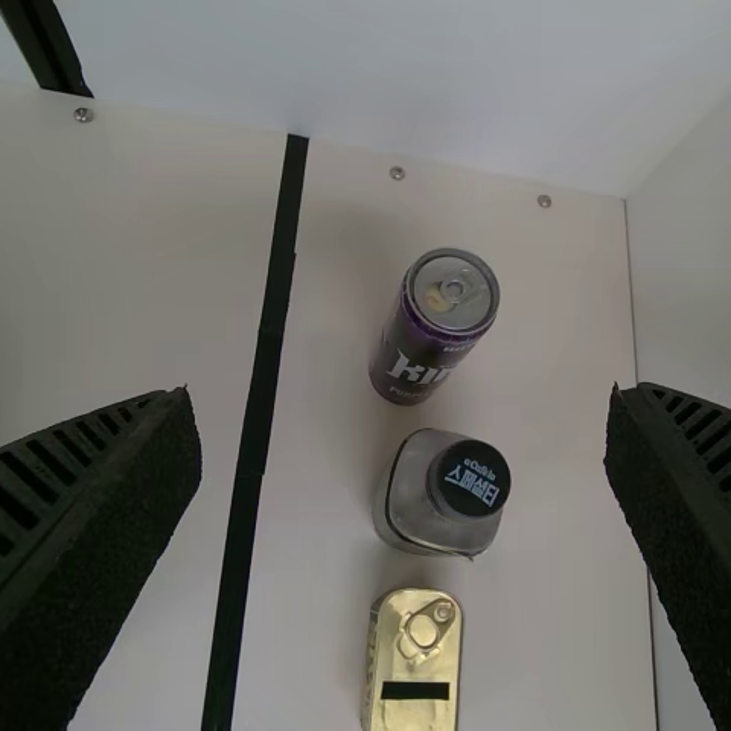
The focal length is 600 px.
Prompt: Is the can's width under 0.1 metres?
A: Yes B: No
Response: A

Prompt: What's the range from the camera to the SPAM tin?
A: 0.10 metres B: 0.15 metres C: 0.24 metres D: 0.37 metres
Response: D

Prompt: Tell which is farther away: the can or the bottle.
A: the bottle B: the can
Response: B

